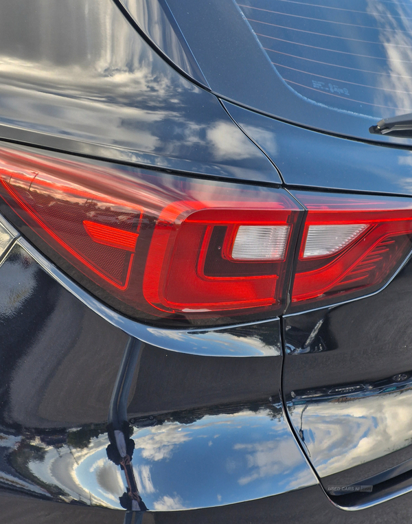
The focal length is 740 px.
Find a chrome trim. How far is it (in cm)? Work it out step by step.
Position in the image: (170, 336)
Edges: (16, 243), (279, 354)
Size in pixels = sqrt((279 - 16)^2 + (354 - 243)^2) = 285 px
Physical size ≈ 41.6 cm
Depth = focal length * physical size / size in pixels = 740 * 41.6 / 285 = 108.0 cm
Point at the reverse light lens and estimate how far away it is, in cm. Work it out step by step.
Position in the image: (330, 238)
Edges: (305, 247), (367, 226)
Size in pixels = sqrt((367 - 305)^2 + (247 - 226)^2) = 65 px
Physical size ≈ 9.6 cm
Depth = focal length * physical size / size in pixels = 740 * 9.6 / 65 = 109.3 cm
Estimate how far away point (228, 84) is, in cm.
110.2
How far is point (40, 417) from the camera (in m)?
1.056
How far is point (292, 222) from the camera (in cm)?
104.8
